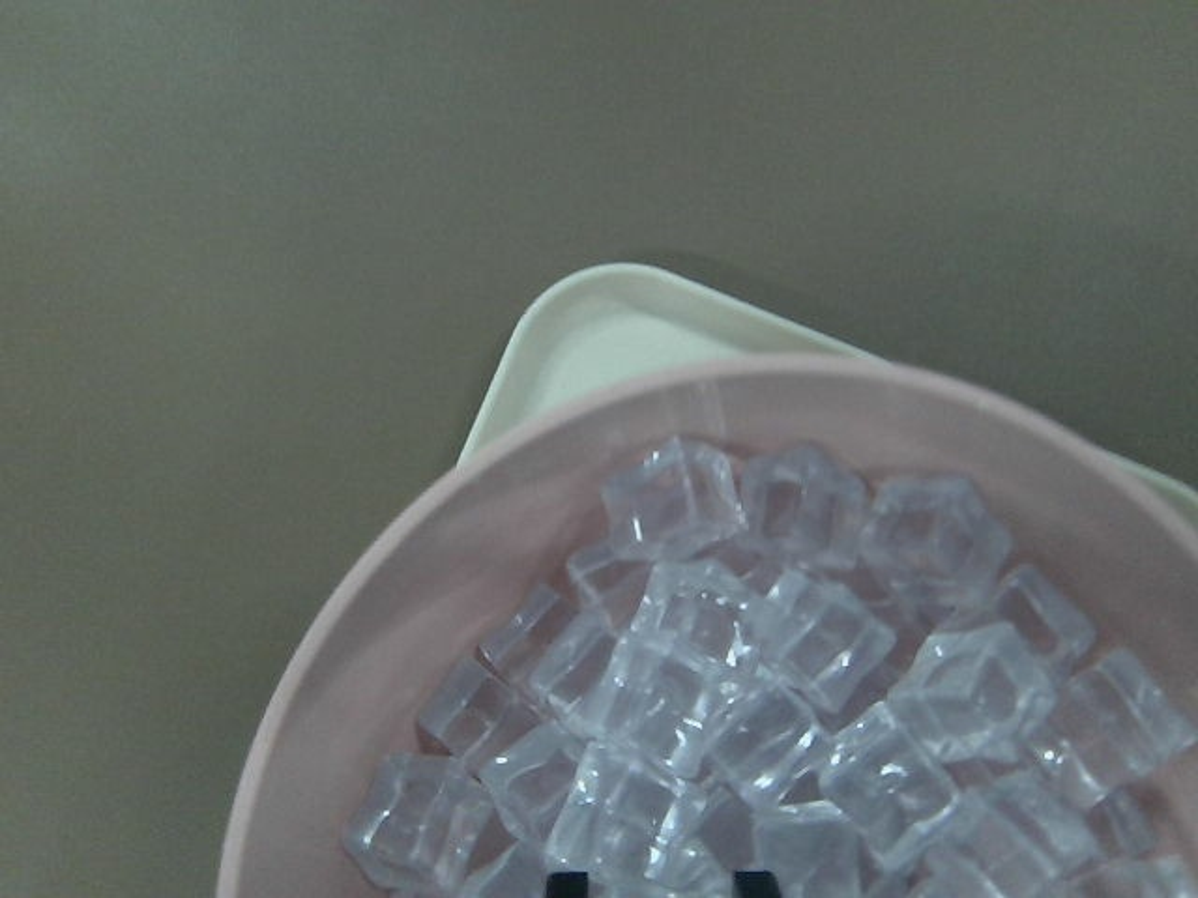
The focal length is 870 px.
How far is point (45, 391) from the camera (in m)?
0.259
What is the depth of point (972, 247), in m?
0.267
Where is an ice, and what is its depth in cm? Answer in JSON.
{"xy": [676, 504], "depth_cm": 19.5}
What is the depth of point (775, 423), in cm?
18.4
